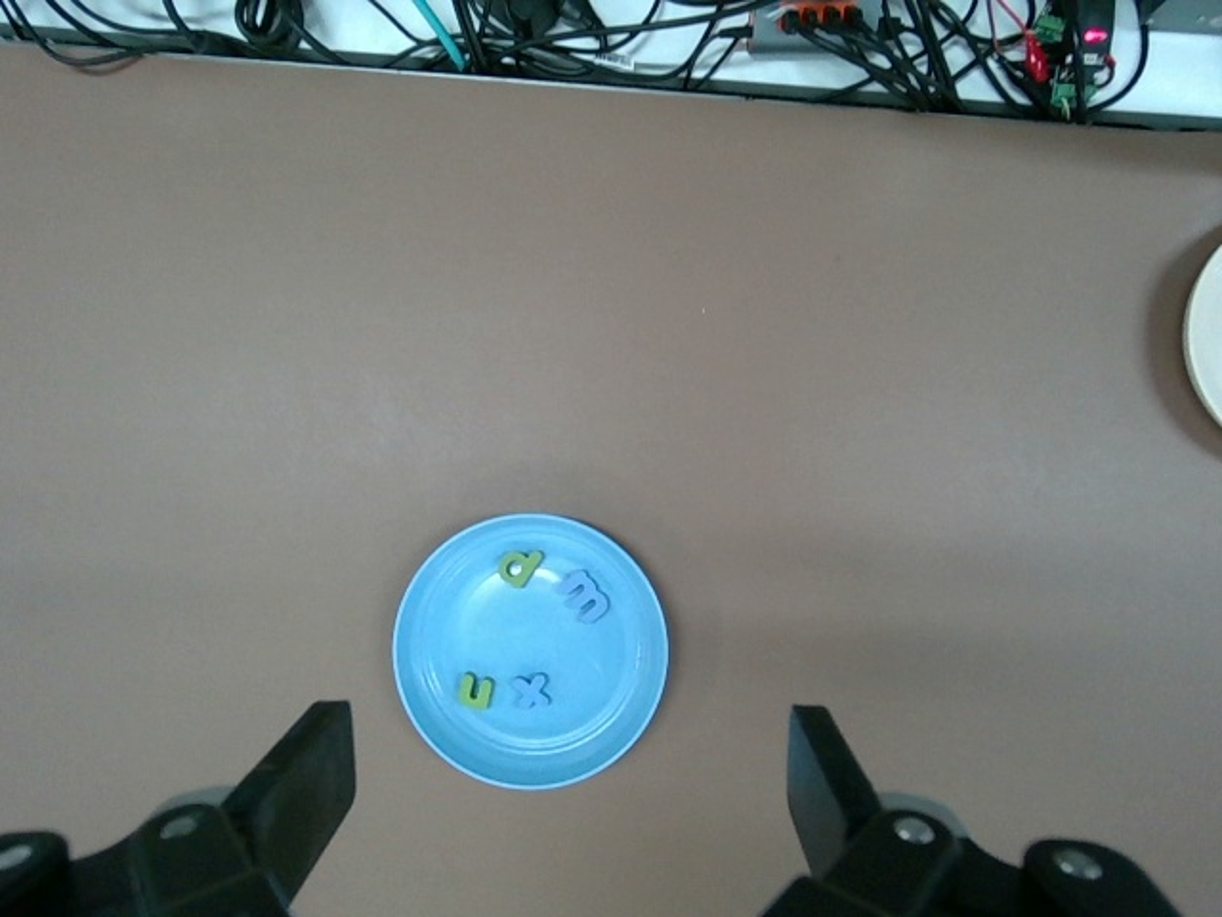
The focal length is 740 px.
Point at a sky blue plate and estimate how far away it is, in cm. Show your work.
Pixel: (527, 654)
Endpoints: (530, 514), (530, 788)
Apparent size = 788 − 514 = 274 px
Actual size ≈ 19.9 cm
Distance from the camera = focal length × actual size ÷ apparent size = 740 × 19.9 ÷ 274 = 53.7 cm
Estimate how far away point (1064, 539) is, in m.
0.555
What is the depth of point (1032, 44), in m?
0.563
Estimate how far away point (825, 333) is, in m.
0.563
